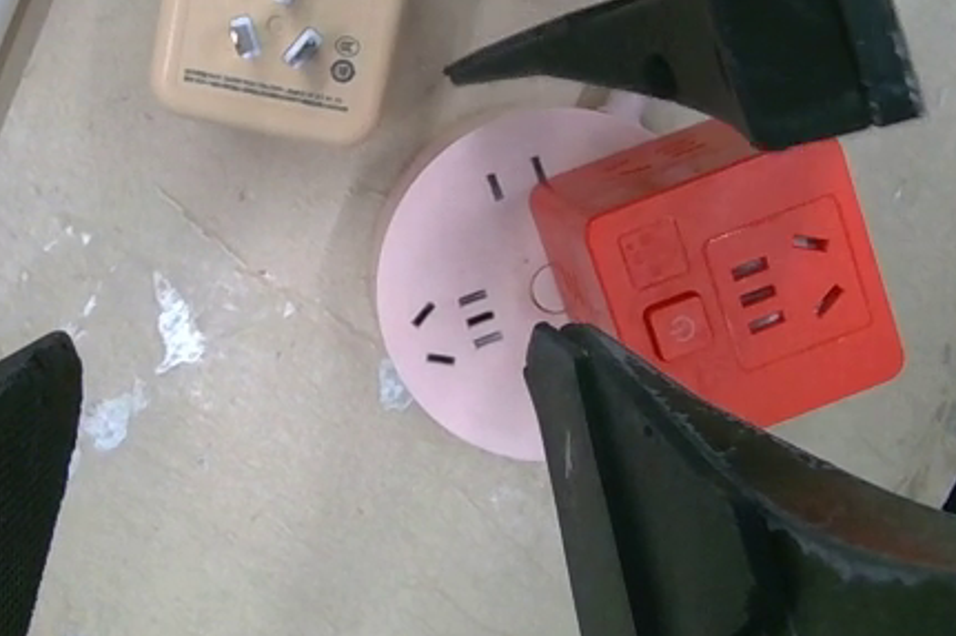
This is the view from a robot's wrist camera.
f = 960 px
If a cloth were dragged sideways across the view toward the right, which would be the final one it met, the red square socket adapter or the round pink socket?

the red square socket adapter

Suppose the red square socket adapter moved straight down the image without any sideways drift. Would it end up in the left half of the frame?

no

